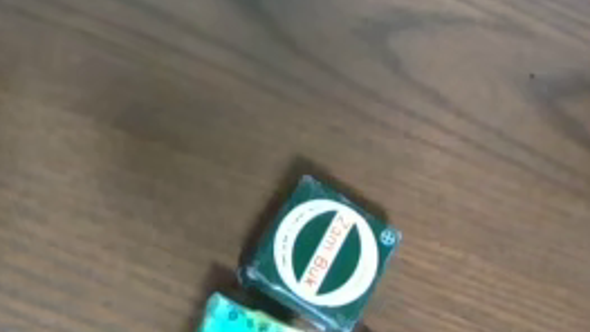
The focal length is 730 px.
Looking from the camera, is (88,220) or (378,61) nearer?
(88,220)

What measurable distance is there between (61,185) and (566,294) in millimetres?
294

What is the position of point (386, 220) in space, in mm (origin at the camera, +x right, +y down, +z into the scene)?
(50, 32, 429)

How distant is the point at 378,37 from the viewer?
46.4 cm

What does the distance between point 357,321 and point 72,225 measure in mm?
164

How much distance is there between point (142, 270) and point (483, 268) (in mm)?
195

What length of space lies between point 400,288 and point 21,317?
0.683 feet

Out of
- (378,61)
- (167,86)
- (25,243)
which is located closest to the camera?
(25,243)

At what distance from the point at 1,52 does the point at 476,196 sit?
0.939 ft

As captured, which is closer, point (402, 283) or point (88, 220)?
point (88, 220)

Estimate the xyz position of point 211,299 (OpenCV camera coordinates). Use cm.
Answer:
(-4.2, 6.7, 36.1)

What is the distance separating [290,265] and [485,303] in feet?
0.405

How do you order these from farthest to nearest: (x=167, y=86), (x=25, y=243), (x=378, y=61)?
(x=378, y=61) → (x=167, y=86) → (x=25, y=243)

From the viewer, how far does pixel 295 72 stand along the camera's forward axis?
0.442 m

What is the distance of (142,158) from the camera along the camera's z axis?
0.399 m

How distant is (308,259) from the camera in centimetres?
38.0

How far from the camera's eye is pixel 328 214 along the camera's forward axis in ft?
1.275

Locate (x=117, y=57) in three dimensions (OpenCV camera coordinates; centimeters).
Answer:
(-10.2, -6.3, 41.3)

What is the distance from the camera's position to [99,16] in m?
0.418

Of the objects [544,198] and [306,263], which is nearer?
[306,263]

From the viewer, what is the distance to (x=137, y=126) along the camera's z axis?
15.91 inches

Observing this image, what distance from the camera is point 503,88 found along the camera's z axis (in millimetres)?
477

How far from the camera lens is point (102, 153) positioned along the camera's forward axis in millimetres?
394
